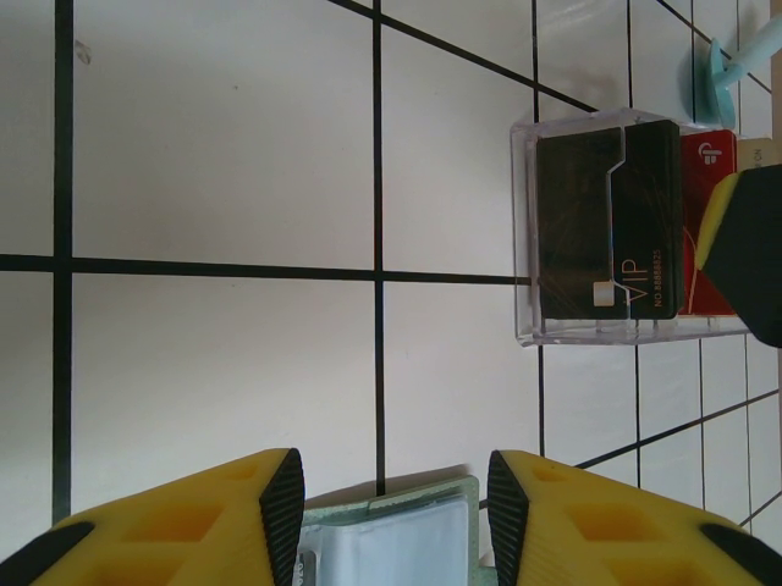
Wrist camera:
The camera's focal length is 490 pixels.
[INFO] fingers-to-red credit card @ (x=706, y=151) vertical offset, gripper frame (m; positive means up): +0.035
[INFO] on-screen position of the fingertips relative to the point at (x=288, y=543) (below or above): above
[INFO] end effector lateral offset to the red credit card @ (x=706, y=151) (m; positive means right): +0.140
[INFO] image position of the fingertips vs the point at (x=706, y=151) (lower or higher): lower
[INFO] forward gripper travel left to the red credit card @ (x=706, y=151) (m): 0.152
